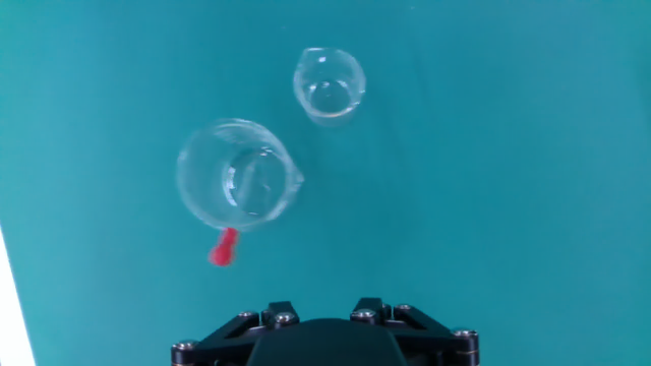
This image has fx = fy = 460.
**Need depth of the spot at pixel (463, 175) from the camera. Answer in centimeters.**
45.9 centimeters, roughly.

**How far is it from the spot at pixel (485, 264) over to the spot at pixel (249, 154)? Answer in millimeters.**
~260 millimeters

